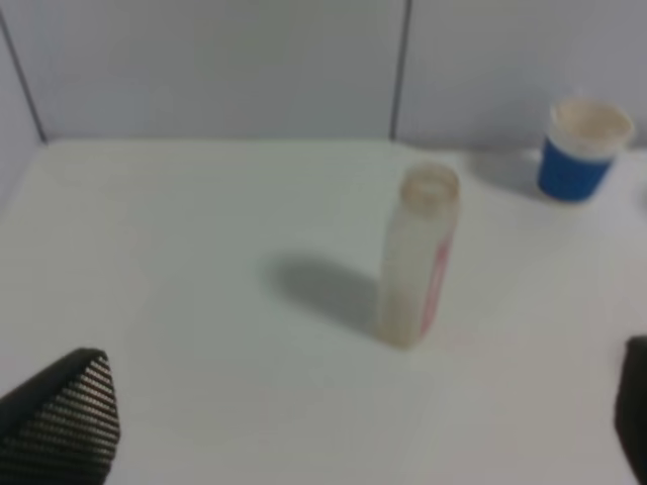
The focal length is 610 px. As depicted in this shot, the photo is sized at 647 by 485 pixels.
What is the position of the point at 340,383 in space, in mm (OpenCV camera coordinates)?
(11, 89, 379)

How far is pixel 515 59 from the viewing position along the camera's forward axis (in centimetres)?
56.6

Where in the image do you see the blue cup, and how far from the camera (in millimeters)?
(581, 149), 503 millimeters

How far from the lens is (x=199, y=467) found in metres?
0.33

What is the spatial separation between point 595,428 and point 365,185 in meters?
0.27

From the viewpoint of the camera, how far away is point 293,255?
1.546ft

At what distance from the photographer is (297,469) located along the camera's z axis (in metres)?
0.33

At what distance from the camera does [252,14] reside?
544mm

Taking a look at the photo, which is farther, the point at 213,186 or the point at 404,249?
the point at 213,186

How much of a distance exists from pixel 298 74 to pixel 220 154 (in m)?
0.11

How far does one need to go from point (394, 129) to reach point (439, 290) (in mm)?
266

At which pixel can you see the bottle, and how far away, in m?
[417, 258], 0.349 m

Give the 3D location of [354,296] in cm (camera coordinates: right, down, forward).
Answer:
(2.3, 4.1, 43.7)

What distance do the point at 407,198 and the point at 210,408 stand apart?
168 mm

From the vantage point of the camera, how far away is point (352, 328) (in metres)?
0.41

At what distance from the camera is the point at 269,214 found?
0.51 metres

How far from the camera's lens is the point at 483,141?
2.023 feet

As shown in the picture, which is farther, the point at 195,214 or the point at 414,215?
the point at 195,214
